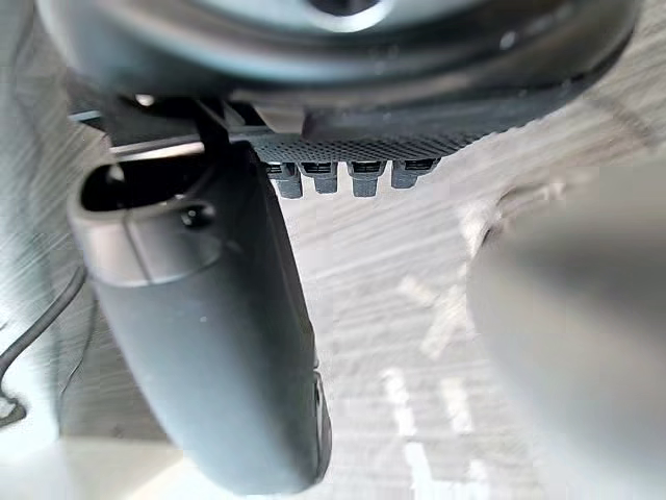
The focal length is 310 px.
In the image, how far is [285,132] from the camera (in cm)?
6.8

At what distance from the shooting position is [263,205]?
0.063 m

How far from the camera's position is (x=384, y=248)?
0.689m

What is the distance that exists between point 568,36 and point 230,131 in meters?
0.062

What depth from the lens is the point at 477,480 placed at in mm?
667

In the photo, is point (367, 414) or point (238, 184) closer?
point (238, 184)

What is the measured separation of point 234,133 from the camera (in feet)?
0.215

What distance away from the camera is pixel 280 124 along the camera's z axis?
6.2cm

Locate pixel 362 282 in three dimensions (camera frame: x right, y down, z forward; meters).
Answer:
(0.053, 0.067, 0.726)

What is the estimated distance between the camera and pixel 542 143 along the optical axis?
536 mm

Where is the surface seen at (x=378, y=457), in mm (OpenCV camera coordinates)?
(95, 503, 773)

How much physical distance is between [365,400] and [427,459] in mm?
183

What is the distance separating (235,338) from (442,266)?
2.041 ft

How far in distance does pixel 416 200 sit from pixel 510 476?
0.593 m

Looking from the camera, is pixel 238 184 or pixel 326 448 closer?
pixel 238 184

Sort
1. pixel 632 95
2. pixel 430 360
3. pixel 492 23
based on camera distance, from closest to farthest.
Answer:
pixel 492 23, pixel 632 95, pixel 430 360

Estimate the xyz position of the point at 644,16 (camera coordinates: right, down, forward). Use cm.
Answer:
(46.3, -36.1, 45.2)

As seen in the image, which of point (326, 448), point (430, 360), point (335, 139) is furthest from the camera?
point (430, 360)

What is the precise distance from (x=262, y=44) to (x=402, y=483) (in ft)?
3.052

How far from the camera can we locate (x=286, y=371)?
6.9 cm

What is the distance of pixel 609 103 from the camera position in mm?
490

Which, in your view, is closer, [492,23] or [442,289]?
[492,23]
